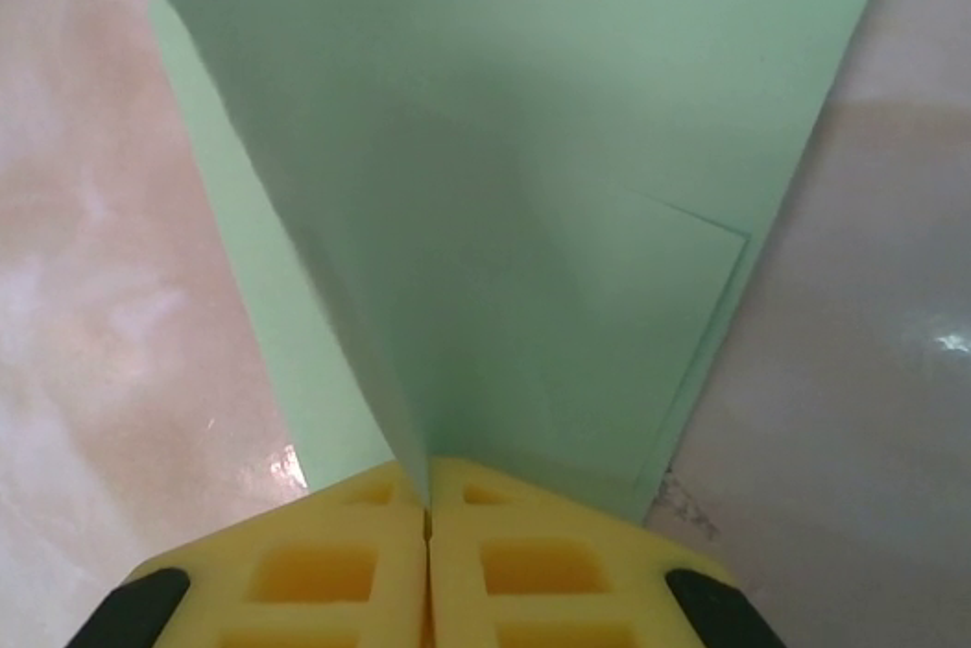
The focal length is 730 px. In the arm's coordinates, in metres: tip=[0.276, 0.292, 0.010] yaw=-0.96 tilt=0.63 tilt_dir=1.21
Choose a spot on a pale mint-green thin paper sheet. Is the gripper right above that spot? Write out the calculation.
Pale mint-green thin paper sheet: at (521, 21)
Spot straight below the gripper: (439, 488)
Offset right in the picture ≈ 0.012 m
Offset up in the picture ≈ 0.060 m
Picture right, in the arm's axes = (cos(yaw), sin(yaw)) = (cos(-0.96), sin(-0.96)) = (0.574, -0.819)
Picture up, in the arm's axes = (-sin(yaw), cos(yaw)) = (0.819, 0.574)
Move = offset right × picture right + offset up × picture up = 0.012 × (0.574, -0.819) + 0.060 × (0.819, 0.574) = (0.056, 0.025) m
New position = tip + move = (0.276, 0.292) + (0.056, 0.025) = (0.332, 0.317) m
Distance to move = √(0.056² + 0.025²) = 0.061 m
Lined up (within 0.02 m)? 0.061 ≥ 0.02, so no
